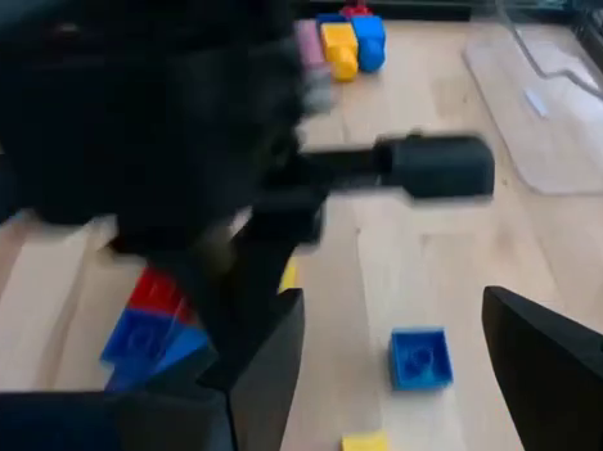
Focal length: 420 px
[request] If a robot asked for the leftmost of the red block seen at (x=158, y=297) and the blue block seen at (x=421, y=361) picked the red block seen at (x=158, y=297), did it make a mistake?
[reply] no
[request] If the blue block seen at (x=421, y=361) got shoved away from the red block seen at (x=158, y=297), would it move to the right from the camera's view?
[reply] yes
